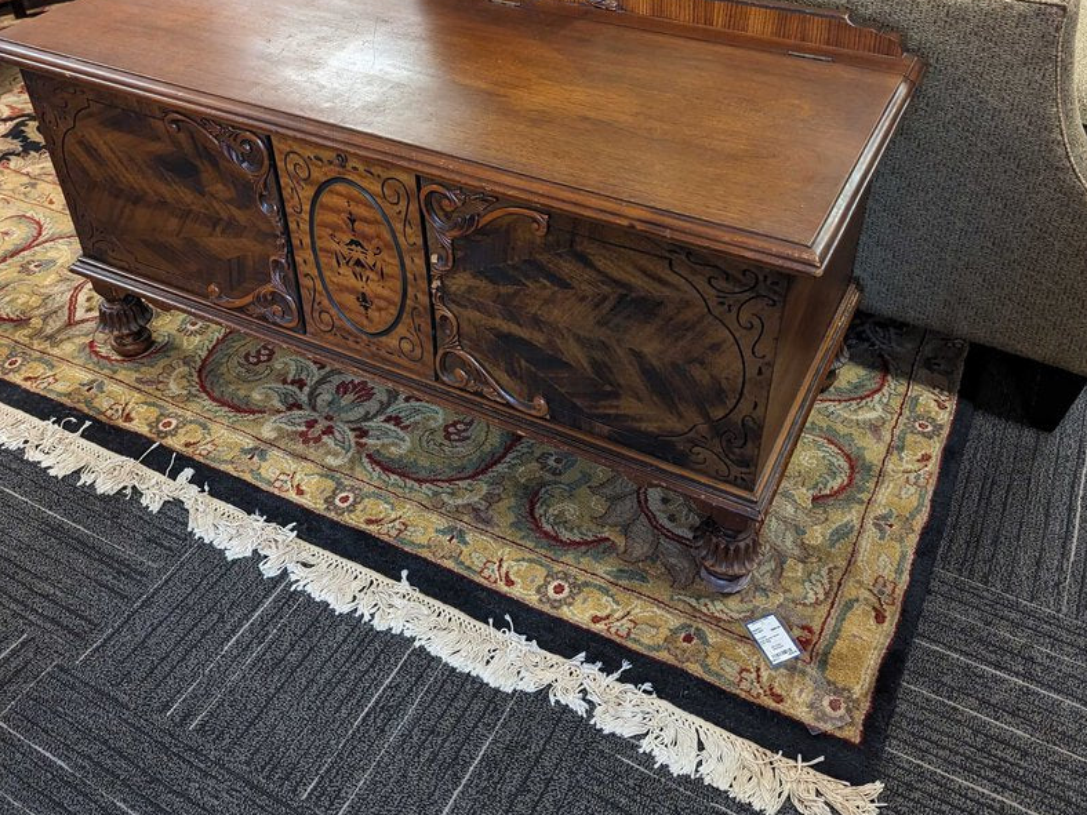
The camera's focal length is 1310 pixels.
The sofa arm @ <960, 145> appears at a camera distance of 172.5 centimeters.
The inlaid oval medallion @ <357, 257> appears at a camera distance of 171.3 centimeters.
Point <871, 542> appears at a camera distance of 177.8 centimeters.
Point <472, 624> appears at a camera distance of 169.0 centimeters.
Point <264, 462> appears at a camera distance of 192.7 centimeters.
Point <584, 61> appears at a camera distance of 169.7 centimeters.
